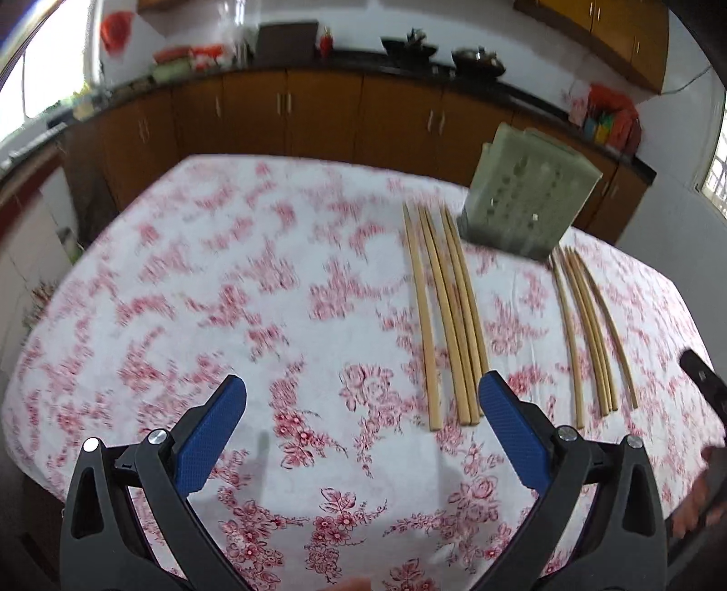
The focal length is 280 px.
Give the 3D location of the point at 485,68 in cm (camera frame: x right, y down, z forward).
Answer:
(63.9, -117.8, 99.4)

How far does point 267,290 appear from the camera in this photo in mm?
218

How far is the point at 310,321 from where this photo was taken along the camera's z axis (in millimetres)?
205

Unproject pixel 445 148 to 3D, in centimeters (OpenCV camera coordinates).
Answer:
(41.1, -73.3, 122.2)

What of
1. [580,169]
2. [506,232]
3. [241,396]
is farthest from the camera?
[506,232]

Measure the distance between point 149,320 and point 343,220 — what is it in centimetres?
21.6

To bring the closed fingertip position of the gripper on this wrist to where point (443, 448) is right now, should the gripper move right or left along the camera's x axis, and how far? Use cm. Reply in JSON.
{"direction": "right", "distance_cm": 5.1}

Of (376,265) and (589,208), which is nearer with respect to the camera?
(376,265)

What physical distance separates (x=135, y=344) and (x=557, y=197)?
416 mm

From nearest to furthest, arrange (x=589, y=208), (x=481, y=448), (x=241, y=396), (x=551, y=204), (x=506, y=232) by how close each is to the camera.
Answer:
(x=241, y=396) → (x=481, y=448) → (x=551, y=204) → (x=506, y=232) → (x=589, y=208)

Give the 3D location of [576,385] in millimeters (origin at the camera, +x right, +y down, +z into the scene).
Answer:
(191, 80, 187)

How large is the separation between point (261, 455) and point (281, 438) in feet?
0.053

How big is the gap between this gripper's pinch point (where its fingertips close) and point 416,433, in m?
0.067

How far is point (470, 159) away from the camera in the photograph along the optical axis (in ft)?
4.075

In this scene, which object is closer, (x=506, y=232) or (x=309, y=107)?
(x=506, y=232)

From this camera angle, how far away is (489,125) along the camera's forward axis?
108.7cm

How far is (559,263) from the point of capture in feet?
1.021

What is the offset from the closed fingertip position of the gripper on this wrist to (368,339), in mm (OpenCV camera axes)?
(5, -3, 70)

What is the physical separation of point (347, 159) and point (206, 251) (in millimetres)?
1285

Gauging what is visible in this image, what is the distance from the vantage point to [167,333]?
0.576ft

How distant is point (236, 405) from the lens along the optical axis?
103mm

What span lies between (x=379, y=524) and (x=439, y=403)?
0.290 ft

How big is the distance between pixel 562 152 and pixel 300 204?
11.40 inches

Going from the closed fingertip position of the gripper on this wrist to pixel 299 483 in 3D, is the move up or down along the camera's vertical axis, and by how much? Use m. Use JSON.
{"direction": "down", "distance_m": 0.071}

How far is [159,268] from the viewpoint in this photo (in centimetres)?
21.4

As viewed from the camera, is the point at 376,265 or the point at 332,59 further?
the point at 332,59

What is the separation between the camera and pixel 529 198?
0.244m
